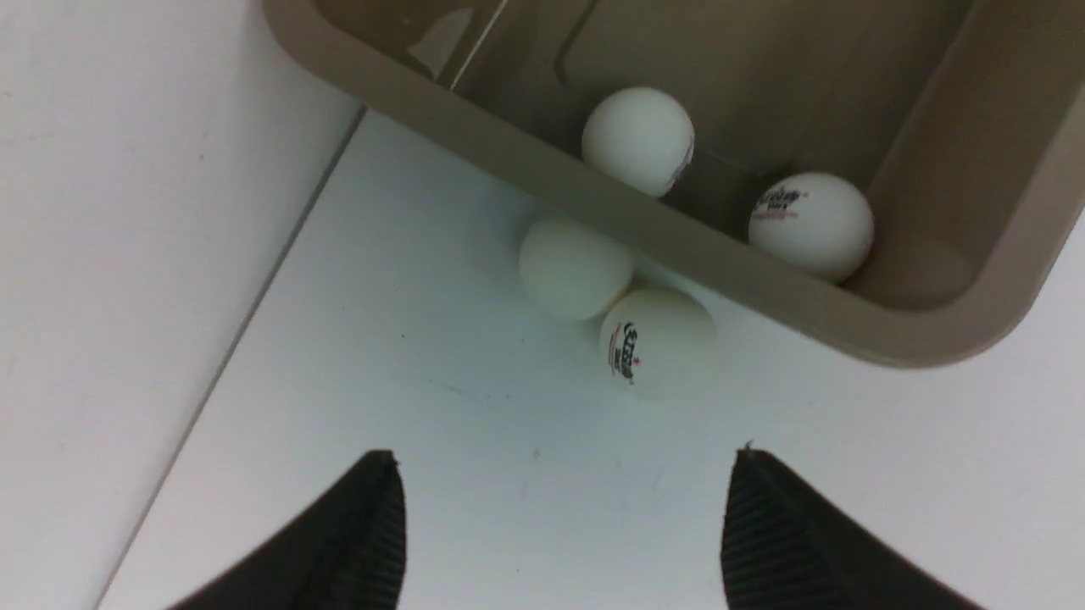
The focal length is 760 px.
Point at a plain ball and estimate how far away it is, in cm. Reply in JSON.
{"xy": [572, 268], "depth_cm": 25.4}
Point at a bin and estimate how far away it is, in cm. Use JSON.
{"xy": [474, 141], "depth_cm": 20.7}
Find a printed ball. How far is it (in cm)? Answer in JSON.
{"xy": [659, 338], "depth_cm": 24.5}
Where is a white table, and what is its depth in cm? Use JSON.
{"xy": [423, 398], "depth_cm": 28.2}
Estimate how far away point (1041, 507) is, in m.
0.259
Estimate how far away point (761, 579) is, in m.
0.100
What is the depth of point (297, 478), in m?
0.276
